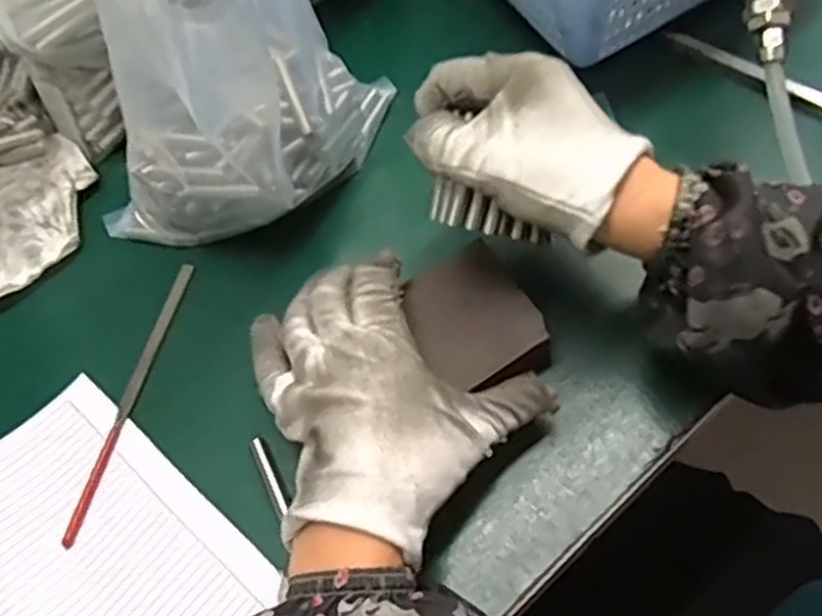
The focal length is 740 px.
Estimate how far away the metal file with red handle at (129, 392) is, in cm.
39.0
